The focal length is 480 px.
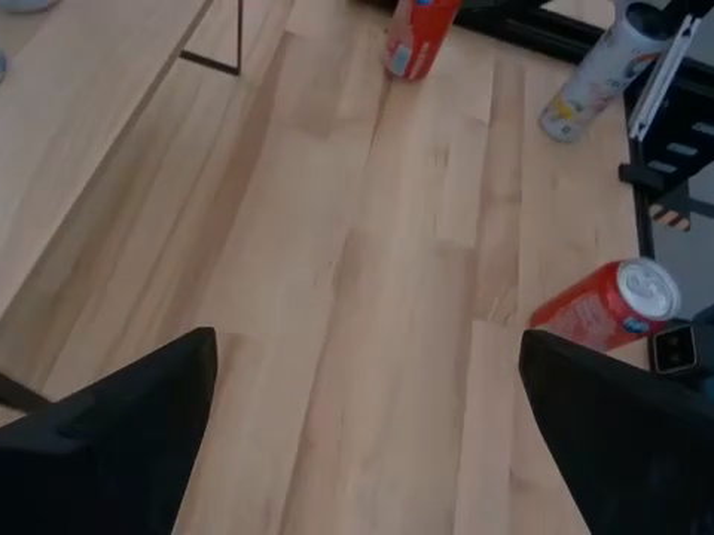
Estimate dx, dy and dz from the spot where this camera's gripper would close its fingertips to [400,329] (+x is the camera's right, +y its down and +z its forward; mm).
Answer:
(35, 38, 346)

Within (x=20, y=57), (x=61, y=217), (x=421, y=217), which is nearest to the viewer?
(x=61, y=217)

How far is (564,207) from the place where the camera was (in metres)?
0.57

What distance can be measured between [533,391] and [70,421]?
0.09m

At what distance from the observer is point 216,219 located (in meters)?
0.46

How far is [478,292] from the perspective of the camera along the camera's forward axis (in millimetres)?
493

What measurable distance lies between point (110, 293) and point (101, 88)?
17.2 cm

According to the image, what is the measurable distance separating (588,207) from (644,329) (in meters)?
0.24

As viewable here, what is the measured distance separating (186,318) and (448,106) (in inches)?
15.96

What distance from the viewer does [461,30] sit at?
677 mm

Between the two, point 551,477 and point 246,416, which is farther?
point 551,477

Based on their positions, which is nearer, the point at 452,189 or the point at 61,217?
the point at 61,217

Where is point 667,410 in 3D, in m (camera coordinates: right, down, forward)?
(0.044, 0.021, 0.070)

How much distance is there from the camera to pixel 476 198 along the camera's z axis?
0.55 metres

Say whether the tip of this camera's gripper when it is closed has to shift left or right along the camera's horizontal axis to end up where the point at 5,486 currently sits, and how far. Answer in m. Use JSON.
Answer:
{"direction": "left", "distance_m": 0.039}

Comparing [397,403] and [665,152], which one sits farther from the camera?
[665,152]

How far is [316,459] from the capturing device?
15.21 inches

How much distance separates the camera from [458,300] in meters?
0.48

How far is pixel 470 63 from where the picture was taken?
0.65 metres

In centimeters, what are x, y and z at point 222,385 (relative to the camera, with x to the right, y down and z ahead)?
(-11.2, 9.8, 39.4)

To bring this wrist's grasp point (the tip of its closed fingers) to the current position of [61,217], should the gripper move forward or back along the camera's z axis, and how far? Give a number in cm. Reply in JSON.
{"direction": "forward", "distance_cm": 16.3}

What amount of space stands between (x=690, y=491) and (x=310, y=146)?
0.50 meters

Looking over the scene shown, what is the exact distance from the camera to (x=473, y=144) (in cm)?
58.4

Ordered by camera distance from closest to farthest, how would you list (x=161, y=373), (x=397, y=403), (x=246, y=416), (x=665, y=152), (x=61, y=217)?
(x=161, y=373) → (x=61, y=217) → (x=246, y=416) → (x=397, y=403) → (x=665, y=152)

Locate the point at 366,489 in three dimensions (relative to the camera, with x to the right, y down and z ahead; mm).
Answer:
(8, 179, 385)

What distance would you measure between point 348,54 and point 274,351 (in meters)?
0.39

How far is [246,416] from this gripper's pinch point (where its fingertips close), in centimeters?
31.1
